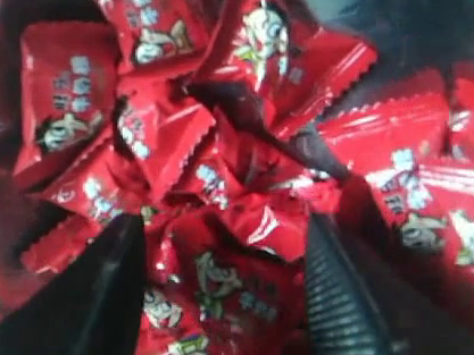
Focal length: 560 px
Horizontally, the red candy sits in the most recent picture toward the left.
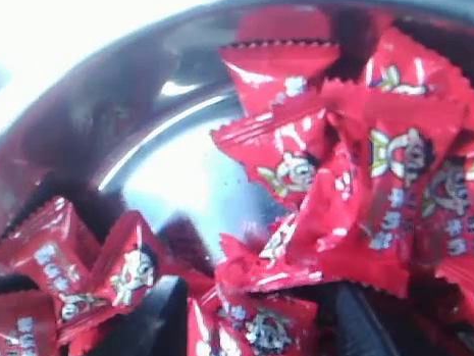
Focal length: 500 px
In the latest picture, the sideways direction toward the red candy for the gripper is left.
